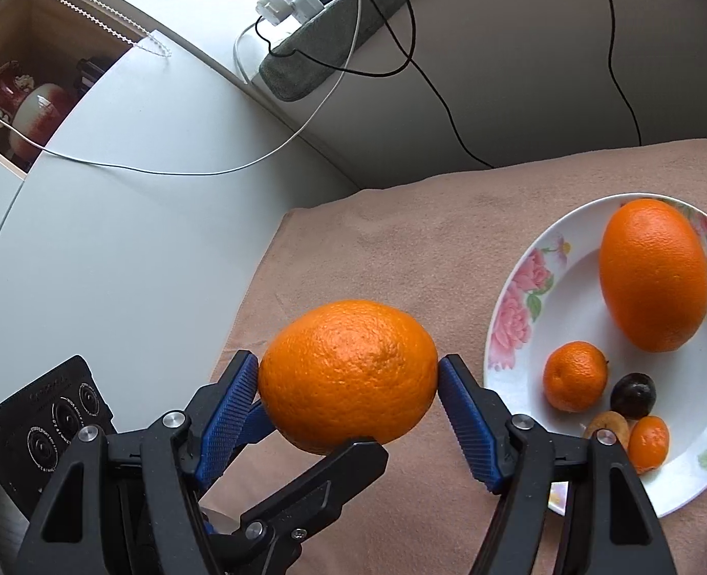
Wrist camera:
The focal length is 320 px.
Nearer to camera: the large orange at 348,375, or the floral plate at 522,322?
A: the floral plate
B: the large orange
B
Answer this for the image: the pink cloth at 394,240 closer to the camera than the surface at 206,381?
A: No
B: Yes
B
Out of the surface at 291,110 and the surface at 301,341, which one is the farther away?
A: the surface at 301,341
B: the surface at 291,110
B
Between the surface at 492,23 and the surface at 114,486, which is nearer the lens?
A: the surface at 492,23
B: the surface at 114,486
B
In this picture, how far from the camera is the surface at 297,46?
A: 0.323 metres
B: 0.212 metres
C: 0.139 metres
A
Camera distance of the surface at 458,304?
A: 0.882 metres
B: 0.560 metres
C: 0.356 metres
D: 0.226 metres
D
Length of the straight line joining the pink cloth at 394,240 and the floral plate at 522,322?
A: 0.538 metres
B: 0.297 metres
C: 0.091 metres
D: 0.164 metres
D
